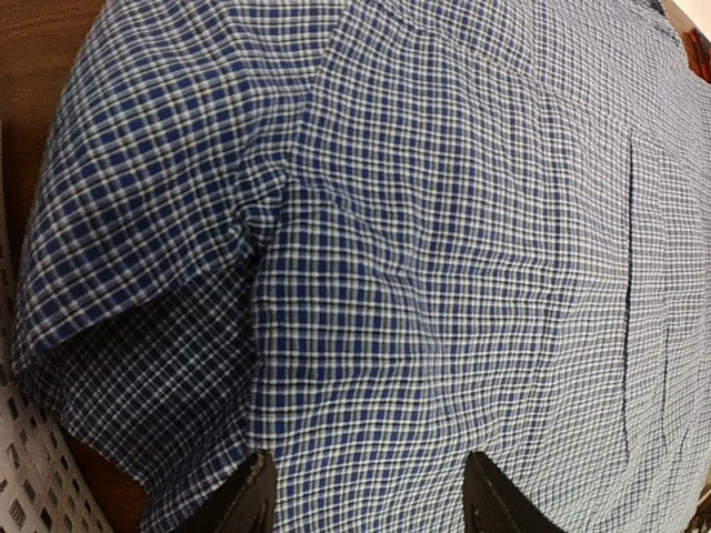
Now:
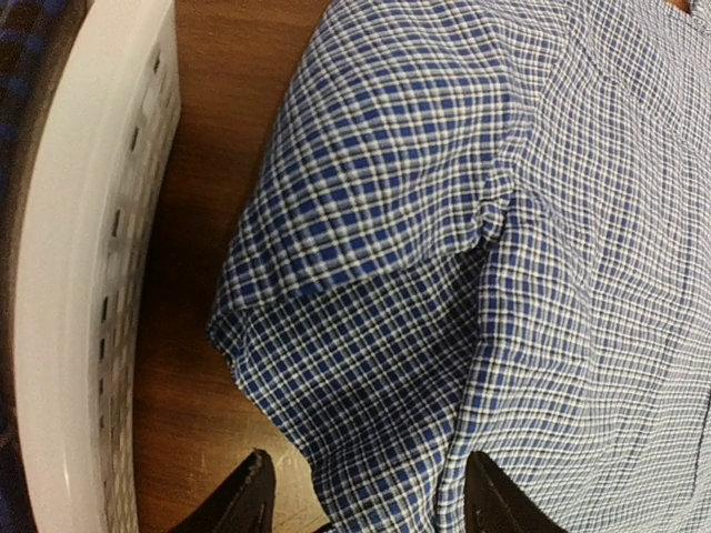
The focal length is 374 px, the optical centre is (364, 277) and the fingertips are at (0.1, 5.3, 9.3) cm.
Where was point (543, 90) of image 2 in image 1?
[324, 62]
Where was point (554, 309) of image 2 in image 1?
[349, 309]
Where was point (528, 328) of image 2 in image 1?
[309, 338]
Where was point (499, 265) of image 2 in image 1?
[266, 273]
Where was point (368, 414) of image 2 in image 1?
[187, 445]
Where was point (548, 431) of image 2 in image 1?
[385, 441]
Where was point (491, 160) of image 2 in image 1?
[239, 159]
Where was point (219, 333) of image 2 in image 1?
[42, 394]
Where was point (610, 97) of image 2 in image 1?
[428, 51]
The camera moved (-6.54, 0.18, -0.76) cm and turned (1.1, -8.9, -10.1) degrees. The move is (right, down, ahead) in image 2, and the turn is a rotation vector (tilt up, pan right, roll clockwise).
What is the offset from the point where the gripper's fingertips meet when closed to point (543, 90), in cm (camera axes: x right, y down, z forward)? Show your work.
Same point in image 1: (324, 62)
Lens distortion: too large to triangulate
Estimated depth ≈ 15.1 cm
Right of the camera ≈ 8.6 cm
Down from the camera ≈ -9.0 cm
Offset = (right, down, depth) − fingertips = (8.6, -9.0, 15.1) − (0.1, 5.3, 9.3) = (8.5, -14.3, 5.8) cm
Would the fingertips close on that exact spot? no
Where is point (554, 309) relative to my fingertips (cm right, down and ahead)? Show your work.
Same point in image 1: (349, 309)
Lens distortion: too large to triangulate
Estimated depth ≈ 14.0 cm
Right of the camera ≈ 7.8 cm
Down from the camera ≈ 1.3 cm
Offset = (right, down, depth) − fingertips = (7.8, 1.3, 14.0) − (0.1, 5.3, 9.3) = (7.7, -4.0, 4.7) cm
Would the fingertips close on that exact spot? no
